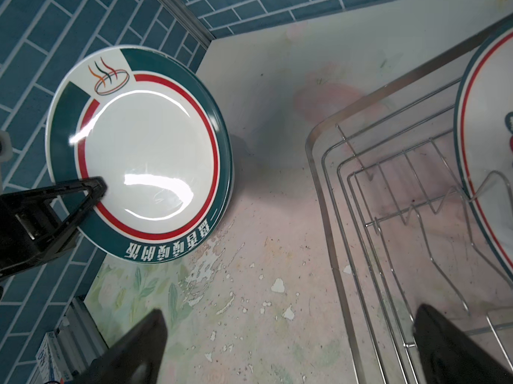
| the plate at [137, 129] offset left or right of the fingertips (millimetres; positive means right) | -149 |
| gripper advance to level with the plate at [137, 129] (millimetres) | 189 |
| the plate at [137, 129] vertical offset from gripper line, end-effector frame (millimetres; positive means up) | 12 |
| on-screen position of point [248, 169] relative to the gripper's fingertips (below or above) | above |
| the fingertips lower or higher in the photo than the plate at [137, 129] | lower |
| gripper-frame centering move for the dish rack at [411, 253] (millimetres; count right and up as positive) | [138, -106] |
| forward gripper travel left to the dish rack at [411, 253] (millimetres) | 147 |
